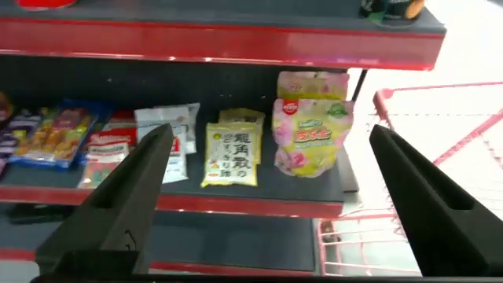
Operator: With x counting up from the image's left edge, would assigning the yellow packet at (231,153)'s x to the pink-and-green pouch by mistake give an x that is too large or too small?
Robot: too small
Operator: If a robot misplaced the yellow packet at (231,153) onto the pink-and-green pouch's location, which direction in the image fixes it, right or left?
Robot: left
